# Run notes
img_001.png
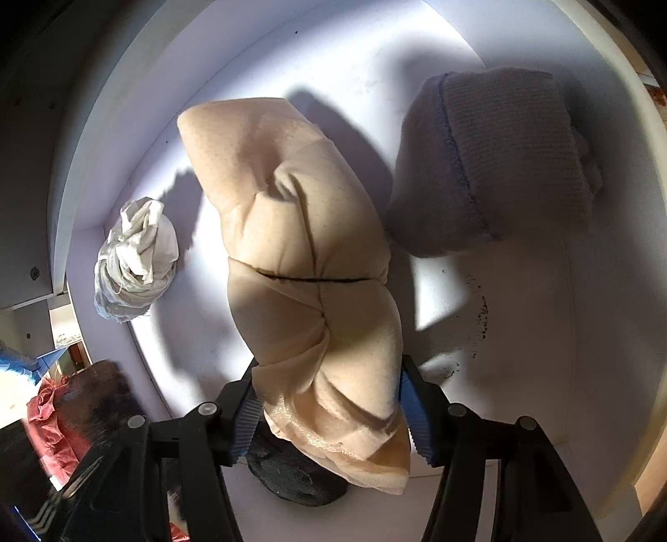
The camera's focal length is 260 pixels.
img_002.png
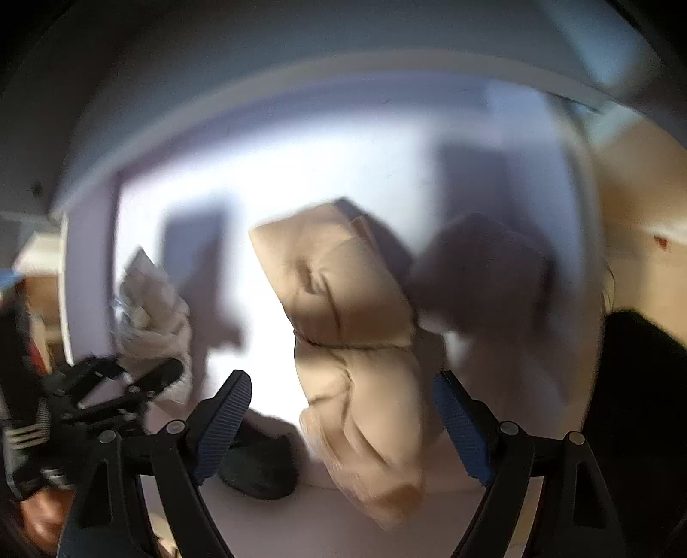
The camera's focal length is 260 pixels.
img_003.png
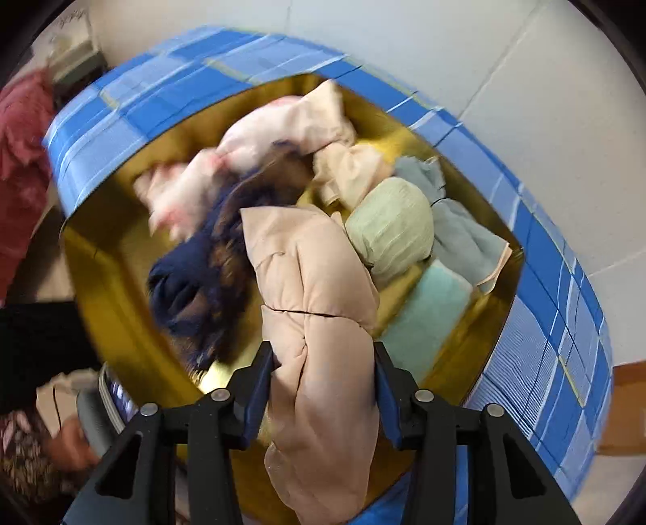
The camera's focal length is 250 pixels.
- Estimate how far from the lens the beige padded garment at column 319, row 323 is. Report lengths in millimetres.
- 104mm
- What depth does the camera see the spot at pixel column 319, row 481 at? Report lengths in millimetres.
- 82mm
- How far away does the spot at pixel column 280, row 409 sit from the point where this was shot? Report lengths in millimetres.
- 95mm
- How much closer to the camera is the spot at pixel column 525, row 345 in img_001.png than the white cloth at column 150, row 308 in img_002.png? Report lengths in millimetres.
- 63mm
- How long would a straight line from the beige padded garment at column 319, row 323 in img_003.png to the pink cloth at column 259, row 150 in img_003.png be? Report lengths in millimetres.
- 135mm
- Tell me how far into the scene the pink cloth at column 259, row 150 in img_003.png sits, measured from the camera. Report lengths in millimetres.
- 160mm
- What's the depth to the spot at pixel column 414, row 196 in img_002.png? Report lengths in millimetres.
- 157mm
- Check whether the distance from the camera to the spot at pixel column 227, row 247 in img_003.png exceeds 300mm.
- No
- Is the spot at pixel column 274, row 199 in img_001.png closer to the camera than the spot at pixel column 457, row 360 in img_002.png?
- Yes
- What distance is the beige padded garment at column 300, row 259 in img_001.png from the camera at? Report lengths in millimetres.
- 79mm
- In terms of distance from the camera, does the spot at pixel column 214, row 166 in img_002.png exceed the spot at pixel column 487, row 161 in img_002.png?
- Yes
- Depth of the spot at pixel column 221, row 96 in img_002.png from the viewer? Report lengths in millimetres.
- 201mm
